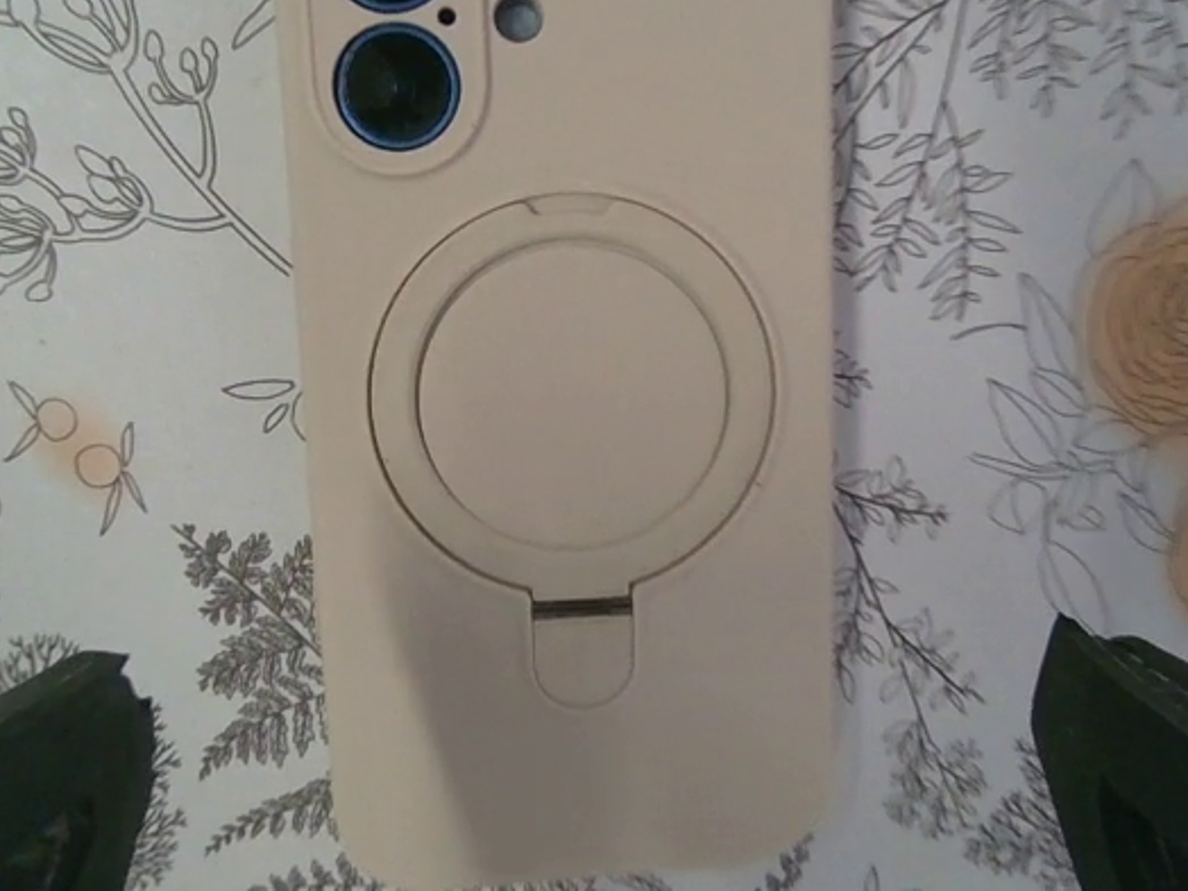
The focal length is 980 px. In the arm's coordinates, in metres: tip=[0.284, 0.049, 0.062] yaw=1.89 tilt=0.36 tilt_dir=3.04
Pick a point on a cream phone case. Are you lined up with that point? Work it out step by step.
Cream phone case: at (565, 266)
Where the gripper would land: (563, 536)
Gap right in the picture ≈ 0.001 m
Gap up in the picture ≈ 0.042 m
Picture right, in the arm's axes = (cos(yaw), sin(yaw)) = (cos(1.89), sin(1.89)) = (-0.314, 0.949)
Picture up, in the arm's axes = (-sin(yaw), cos(yaw)) = (-0.949, -0.314)
Move = gap right * picture right + gap up * picture up = 0.001 * (-0.314, 0.949) + 0.042 * (-0.949, -0.314) = (-0.040, -0.012) m
Goal = tip + move = (0.284, 0.049) + (-0.040, -0.012) = (0.244, 0.037) m
Distance to move = sqrt((-0.040)^2 + (-0.012)^2) = 0.042 m
Lined up (within 0.02 m)? 0.042 >= 0.02, so no
